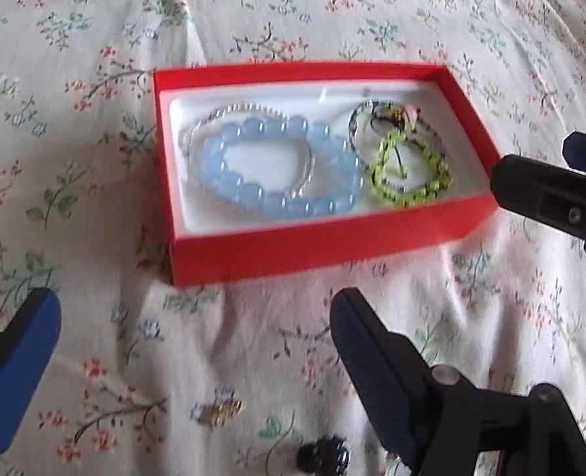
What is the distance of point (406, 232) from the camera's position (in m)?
0.196

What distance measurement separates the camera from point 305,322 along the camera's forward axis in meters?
0.196

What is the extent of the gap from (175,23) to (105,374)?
23.6 centimetres

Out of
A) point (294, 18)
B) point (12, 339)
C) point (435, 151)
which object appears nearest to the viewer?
point (12, 339)

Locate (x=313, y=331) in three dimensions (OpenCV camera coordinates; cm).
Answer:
(1.1, 4.6, 19.5)

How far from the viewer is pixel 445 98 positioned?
9.20 inches

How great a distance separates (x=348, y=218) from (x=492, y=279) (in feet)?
0.420

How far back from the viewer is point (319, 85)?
0.212 m

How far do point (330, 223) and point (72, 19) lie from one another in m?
0.250

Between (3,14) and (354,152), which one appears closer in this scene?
(354,152)

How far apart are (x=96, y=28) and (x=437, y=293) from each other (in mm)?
288

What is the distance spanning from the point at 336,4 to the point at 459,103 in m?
0.149

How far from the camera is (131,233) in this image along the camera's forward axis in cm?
19.1

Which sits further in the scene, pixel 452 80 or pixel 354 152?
pixel 452 80

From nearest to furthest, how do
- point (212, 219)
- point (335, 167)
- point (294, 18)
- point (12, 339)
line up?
point (12, 339), point (212, 219), point (335, 167), point (294, 18)

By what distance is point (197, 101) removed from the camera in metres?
0.190

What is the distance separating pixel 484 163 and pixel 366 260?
0.293 ft

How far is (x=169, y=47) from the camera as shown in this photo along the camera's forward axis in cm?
24.2

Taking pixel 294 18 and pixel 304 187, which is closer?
pixel 304 187

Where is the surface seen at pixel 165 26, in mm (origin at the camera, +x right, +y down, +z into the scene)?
(-85, -150, 249)

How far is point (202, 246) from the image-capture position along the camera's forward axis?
153mm

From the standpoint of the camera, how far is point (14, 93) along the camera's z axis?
0.205 meters

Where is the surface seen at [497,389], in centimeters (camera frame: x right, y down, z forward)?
(12.6, 9.1, 20.7)
